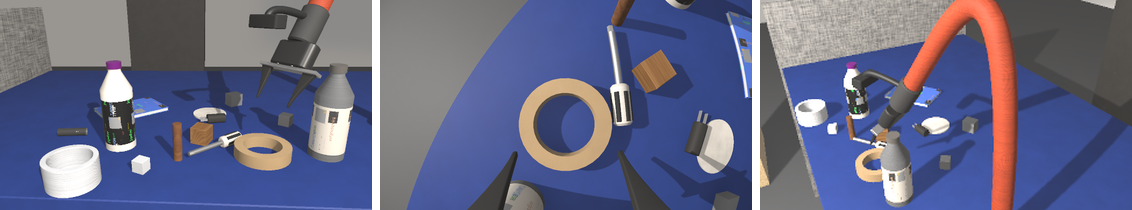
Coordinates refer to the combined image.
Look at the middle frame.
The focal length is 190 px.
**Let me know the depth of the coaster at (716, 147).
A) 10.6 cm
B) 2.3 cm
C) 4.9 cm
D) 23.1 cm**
D) 23.1 cm

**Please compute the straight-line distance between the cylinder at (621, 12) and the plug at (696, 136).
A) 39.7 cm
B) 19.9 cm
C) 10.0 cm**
B) 19.9 cm

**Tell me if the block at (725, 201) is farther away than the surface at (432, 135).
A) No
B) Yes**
A) No

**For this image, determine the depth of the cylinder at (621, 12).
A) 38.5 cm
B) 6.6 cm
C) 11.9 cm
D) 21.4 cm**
D) 21.4 cm

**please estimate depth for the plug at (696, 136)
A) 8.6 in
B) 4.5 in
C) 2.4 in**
A) 8.6 in

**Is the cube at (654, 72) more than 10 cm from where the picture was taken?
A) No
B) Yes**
B) Yes

